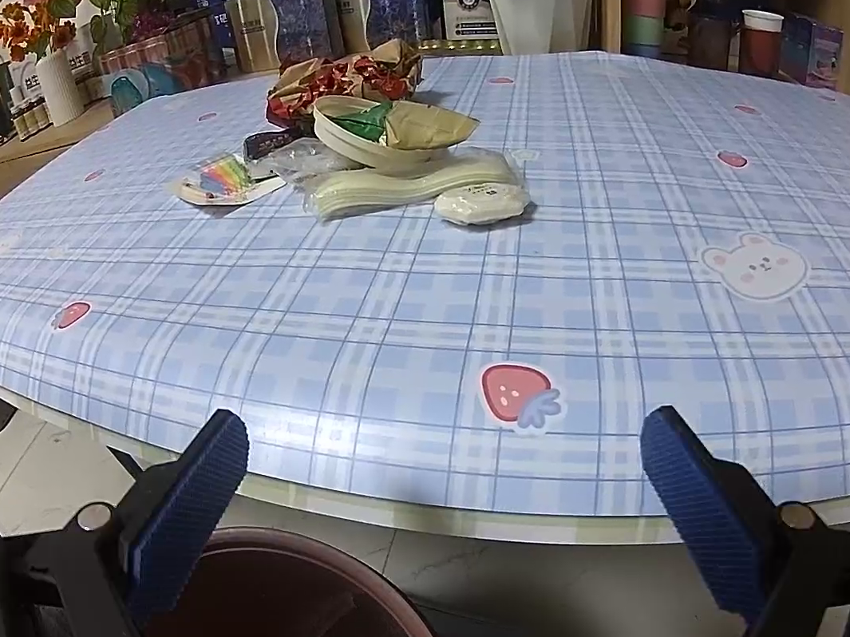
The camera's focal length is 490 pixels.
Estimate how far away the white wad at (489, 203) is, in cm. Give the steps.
Real size ≈ 5.2 cm
Opposite edges: (434, 211), (530, 198)
Size in pixels = √((530 − 434)² + (211 − 198)²) = 97 px
Distance = focal length × real size ÷ size in pixels = 490 × 5.2 ÷ 97 = 26.3 cm
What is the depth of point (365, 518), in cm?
16.3
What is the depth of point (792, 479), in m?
0.133
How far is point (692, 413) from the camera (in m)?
0.156
